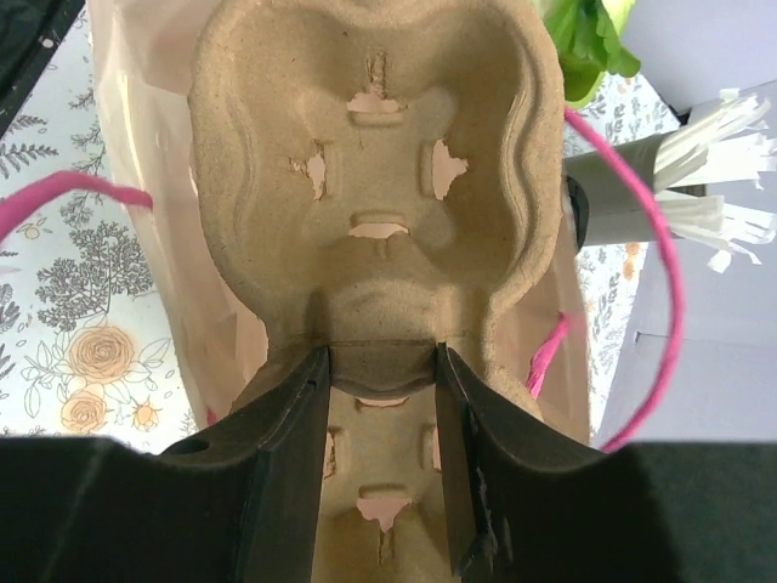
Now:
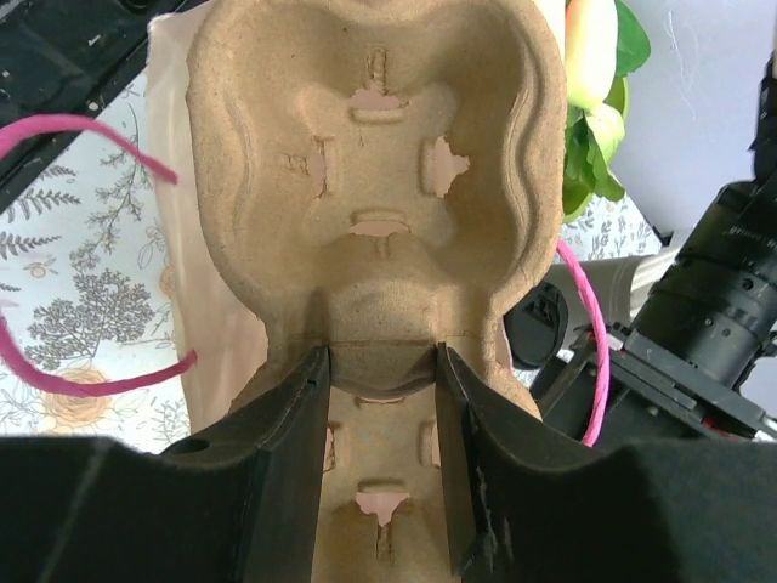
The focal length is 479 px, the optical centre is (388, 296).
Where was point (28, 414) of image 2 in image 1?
[56, 377]
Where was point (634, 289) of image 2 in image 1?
[657, 171]
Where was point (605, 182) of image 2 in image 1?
[618, 56]
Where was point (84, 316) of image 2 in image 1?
[89, 273]
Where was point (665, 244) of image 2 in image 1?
[684, 123]
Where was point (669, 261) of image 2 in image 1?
[694, 135]
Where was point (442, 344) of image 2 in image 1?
moved
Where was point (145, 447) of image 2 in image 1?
[177, 394]
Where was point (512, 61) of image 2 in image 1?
moved
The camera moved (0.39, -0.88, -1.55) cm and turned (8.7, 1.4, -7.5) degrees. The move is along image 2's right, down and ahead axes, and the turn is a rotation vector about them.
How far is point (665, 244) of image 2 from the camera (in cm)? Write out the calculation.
Match in image 1: (684, 123)
Lens distortion: small
With the camera's turn undone = (684, 123) rotated by (-8.7, -1.4, 7.5) degrees = (672, 240)
Parallax in x = 672 − 665 = 7 px, too small to triangulate
Depth by eye ≈ 85.6 cm
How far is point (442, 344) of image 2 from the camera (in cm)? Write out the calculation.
Match in image 1: it moved, so can't triangulate
Depth by eye ≈ 14.4 cm
